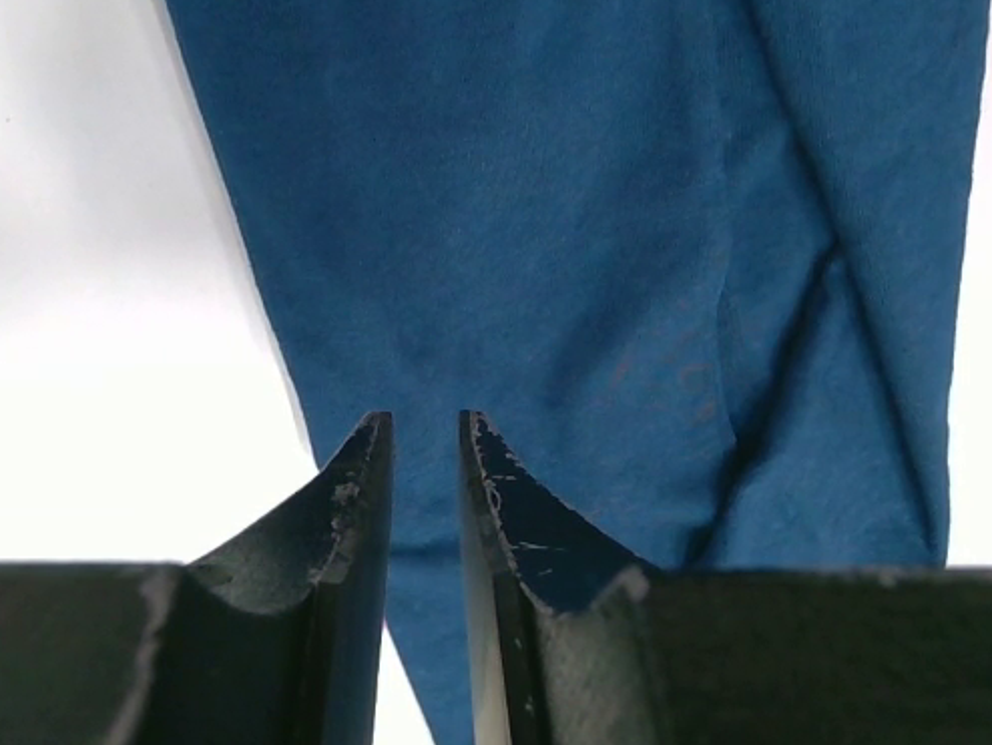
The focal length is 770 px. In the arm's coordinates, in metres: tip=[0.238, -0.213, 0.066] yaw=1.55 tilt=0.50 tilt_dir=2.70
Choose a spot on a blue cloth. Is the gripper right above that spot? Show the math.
Blue cloth: at (545, 151)
Spot straight below the gripper: (369, 325)
Gap right in the picture ≈ 0.044 m
Gap up in the picture ≈ 0.042 m
Picture right, in the arm's axes = (cos(yaw), sin(yaw)) = (cos(1.55), sin(1.55)) = (0.021, 1.000)
Picture up, in the arm's axes = (-sin(yaw), cos(yaw)) = (-1.000, 0.021)
Move = gap right × picture right + gap up × picture up = 0.044 × (0.021, 1.000) + 0.042 × (-1.000, 0.021) = (-0.041, 0.045) m
Target = tip + move = (0.238, -0.213) + (-0.041, 0.045) = (0.197, -0.168) m
Distance to move = √((-0.041)² + 0.045²) = 0.061 m
Lined up (within 0.02 m)? 0.061 ≥ 0.02, so no
